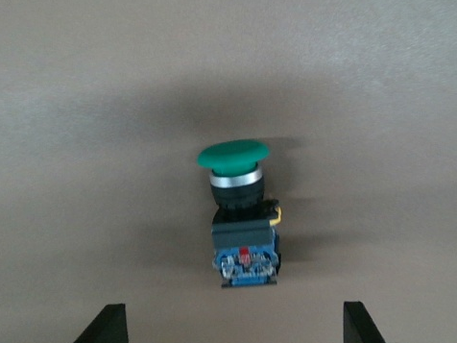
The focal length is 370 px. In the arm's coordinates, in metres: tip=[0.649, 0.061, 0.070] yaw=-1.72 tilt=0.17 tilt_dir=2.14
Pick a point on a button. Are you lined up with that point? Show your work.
Button: at (237, 222)
Going straight down, the gripper lands at: (249, 263)
Gap right in the image ~ -0.007 m
Gap up in the image ~ 0.024 m
Image right, in the arm's axes = (cos(yaw), sin(yaw)) = (cos(-1.72), sin(-1.72)) = (-0.149, -0.989)
Image up, in the arm's axes = (-sin(yaw), cos(yaw)) = (0.989, -0.149)
Move = gap right * image right + gap up * image up = -0.007 * (-0.149, -0.989) + 0.024 * (0.989, -0.149) = (0.025, 0.003) m
New position = tip + move = (0.649, 0.061) + (0.025, 0.003) = (0.674, 0.064) m
Length of the move = sqrt(0.025**2 + 0.003**2) = 0.025 m
Lined up (within 0.02 m)? 0.025 >= 0.02, so no
